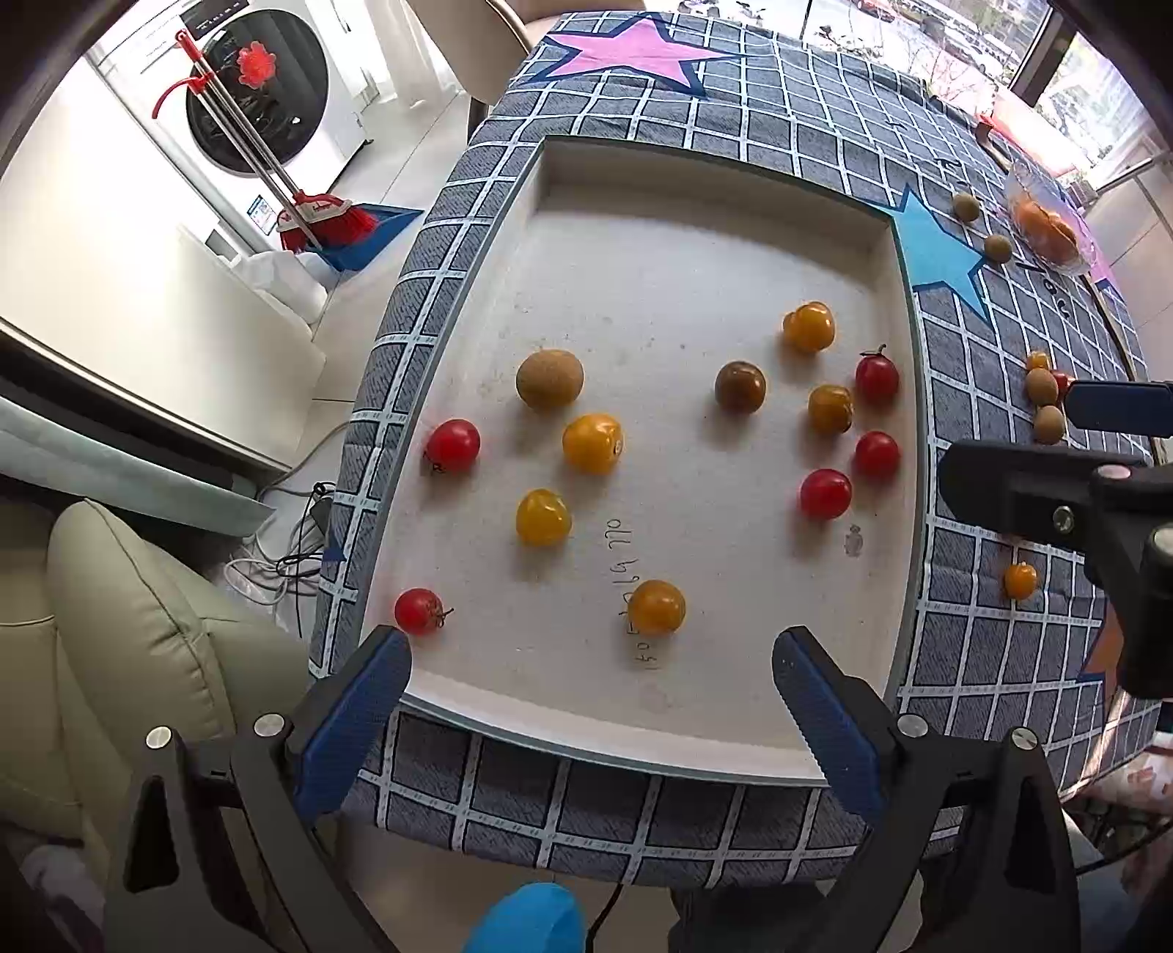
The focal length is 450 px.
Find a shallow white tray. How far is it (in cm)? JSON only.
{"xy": [703, 242], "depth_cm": 21.5}
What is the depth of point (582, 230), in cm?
22.0
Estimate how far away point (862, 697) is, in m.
0.07
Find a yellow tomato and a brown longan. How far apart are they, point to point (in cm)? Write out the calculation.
Yellow tomato: pixel (542, 517), depth ≈ 17.1 cm
Brown longan: pixel (548, 377), depth ≈ 17.6 cm
Difference in the image plane ≈ 5.6 cm
Depth difference = 17.6 − 17.1 = 0.5 cm
Total distance = √(difference in the image plane² + depth difference²) = √(5.6² + 0.5²) = 5.6 cm
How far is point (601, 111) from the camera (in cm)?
24.5
